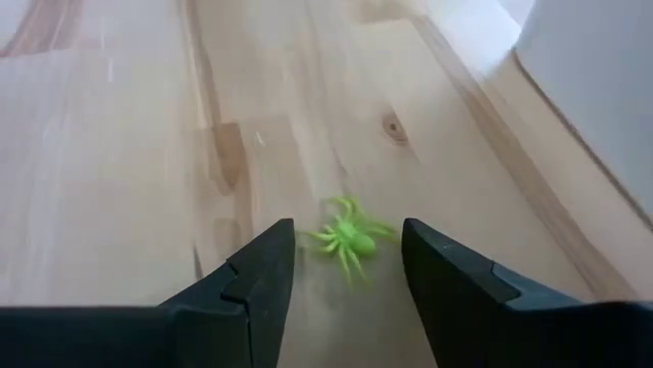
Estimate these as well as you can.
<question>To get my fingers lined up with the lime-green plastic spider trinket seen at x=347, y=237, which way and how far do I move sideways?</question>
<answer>My estimate is 3 mm to the left.</answer>
